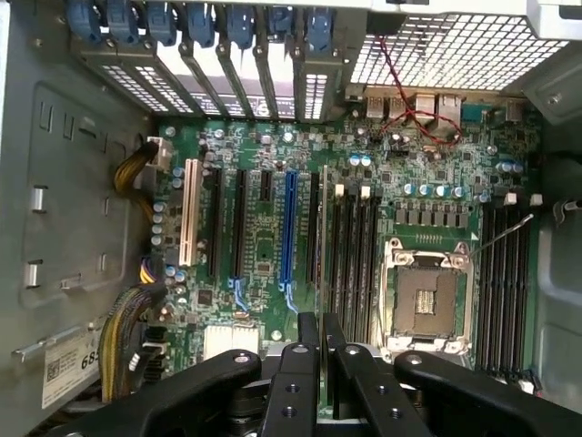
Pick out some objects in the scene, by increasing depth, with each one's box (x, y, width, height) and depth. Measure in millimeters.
1. blue plastic clip: [306, 8, 27, 45]; 175 mm
2. blue plastic clip: [66, 0, 36, 44]; 178 mm
3. blue plastic clip: [226, 5, 28, 45]; 178 mm
4. blue plastic clip: [106, 0, 33, 46]; 180 mm
5. blue plastic clip: [147, 2, 29, 44]; 180 mm
6. blue plastic clip: [186, 3, 30, 45]; 181 mm
7. blue plastic clip: [268, 6, 26, 36]; 181 mm
8. yellow black cable bundle: [99, 283, 67, 120]; 218 mm
9. yellow black cable bundle: [114, 141, 45, 81]; 234 mm
10. red wire: [379, 37, 83, 110]; 248 mm
11. yellow black cable bundle: [140, 259, 16, 25]; 265 mm
12. blue plastic clip: [285, 283, 13, 31]; 285 mm
13. blue plastic clip: [229, 279, 19, 33]; 285 mm
14. green motherboard: [153, 104, 388, 269]; 295 mm

